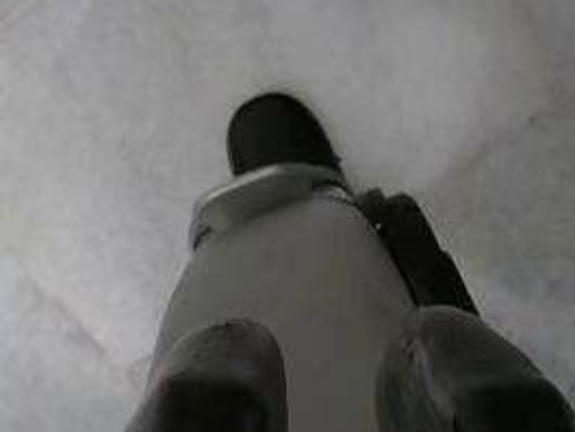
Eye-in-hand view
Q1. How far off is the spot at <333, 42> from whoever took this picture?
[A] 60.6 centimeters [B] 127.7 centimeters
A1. A

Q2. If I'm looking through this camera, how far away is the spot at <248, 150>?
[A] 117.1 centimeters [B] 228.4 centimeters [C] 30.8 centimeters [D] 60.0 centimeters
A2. D

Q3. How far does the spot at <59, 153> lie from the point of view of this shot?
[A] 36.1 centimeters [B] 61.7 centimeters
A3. B

